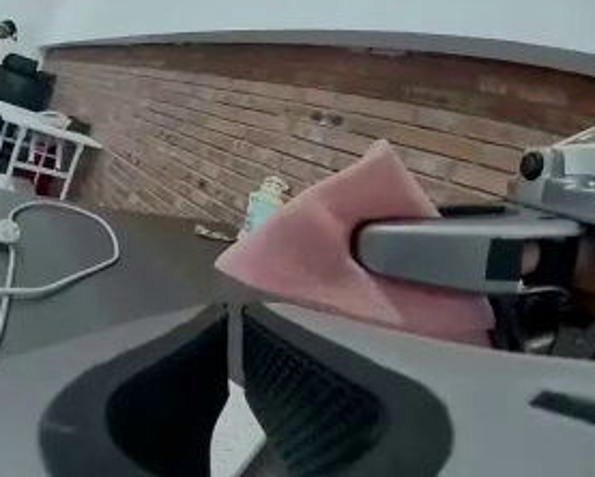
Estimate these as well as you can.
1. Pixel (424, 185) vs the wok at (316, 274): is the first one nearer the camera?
not in the image
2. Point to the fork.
no fork visible
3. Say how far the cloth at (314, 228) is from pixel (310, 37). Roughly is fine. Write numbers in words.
ninety-five centimetres
